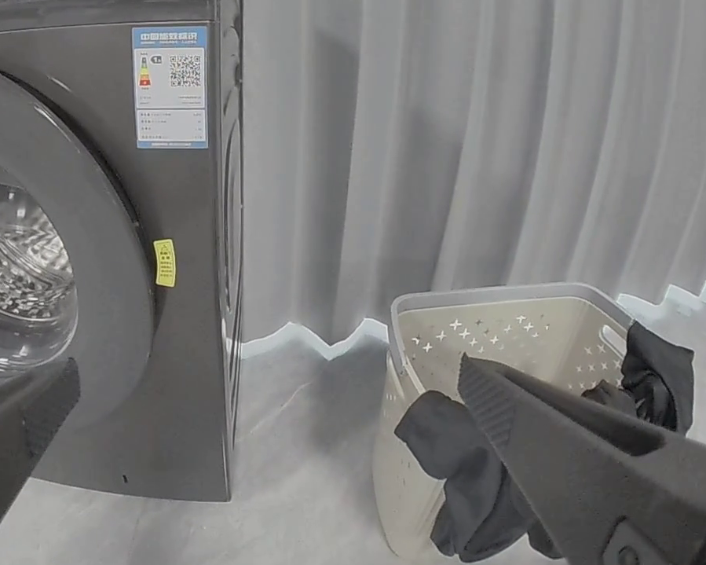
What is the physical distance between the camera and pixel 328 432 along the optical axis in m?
0.832

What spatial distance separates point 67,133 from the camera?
265 millimetres

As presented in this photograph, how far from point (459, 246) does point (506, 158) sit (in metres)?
0.221

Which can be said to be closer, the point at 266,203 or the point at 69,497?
the point at 69,497

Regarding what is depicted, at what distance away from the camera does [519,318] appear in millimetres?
697

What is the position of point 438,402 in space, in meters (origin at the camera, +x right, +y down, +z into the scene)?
(0.091, 0.128, 0.451)

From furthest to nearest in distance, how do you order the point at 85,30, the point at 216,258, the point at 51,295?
the point at 51,295 → the point at 216,258 → the point at 85,30

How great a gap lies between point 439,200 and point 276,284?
1.343 feet

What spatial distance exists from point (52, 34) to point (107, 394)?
385mm

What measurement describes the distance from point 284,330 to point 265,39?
2.301ft

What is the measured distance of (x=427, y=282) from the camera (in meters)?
0.984

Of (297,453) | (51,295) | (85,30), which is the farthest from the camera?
(297,453)

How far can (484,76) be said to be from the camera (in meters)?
0.737

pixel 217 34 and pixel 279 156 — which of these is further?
pixel 279 156

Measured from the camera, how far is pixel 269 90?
0.695 m

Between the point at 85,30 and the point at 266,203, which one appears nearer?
the point at 85,30

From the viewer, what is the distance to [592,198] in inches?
37.29

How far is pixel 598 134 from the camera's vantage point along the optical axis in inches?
34.37

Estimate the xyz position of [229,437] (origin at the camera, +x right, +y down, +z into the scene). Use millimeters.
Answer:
(-169, 233, 591)

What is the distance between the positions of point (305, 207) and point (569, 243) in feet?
2.208

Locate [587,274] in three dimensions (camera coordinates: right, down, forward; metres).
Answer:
(0.666, 0.008, 1.145)

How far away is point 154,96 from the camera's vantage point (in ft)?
0.979

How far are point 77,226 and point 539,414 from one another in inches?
14.88
